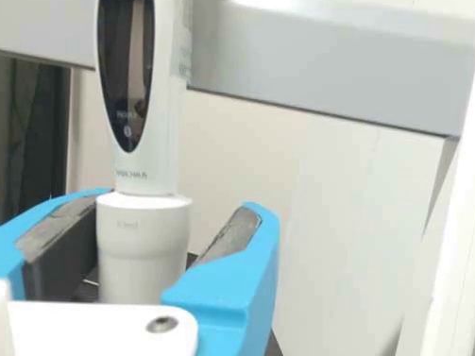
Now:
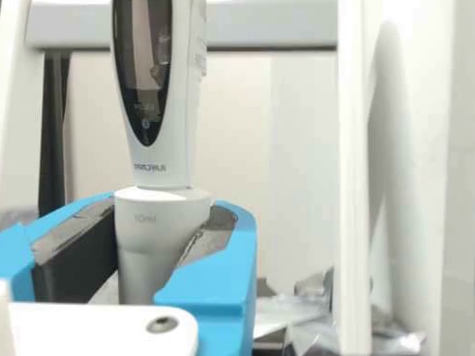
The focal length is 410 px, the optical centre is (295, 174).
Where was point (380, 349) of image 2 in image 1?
out of view
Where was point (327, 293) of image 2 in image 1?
out of view
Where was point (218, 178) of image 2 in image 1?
[239, 141]
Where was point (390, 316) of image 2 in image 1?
out of view
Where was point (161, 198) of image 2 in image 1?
moved
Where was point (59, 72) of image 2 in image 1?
out of view
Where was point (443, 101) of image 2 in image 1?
out of view
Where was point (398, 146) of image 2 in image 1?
out of view
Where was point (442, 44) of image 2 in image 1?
out of view
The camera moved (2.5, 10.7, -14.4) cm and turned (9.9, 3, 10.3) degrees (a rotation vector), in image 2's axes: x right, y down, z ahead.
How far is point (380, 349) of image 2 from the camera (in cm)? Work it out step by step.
Same point in image 1: out of view, so can't triangulate
Depth by eye ≈ 29.1 cm
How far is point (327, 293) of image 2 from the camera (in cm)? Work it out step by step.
Same point in image 1: out of view, so can't triangulate
Depth by eye ≈ 36.3 cm
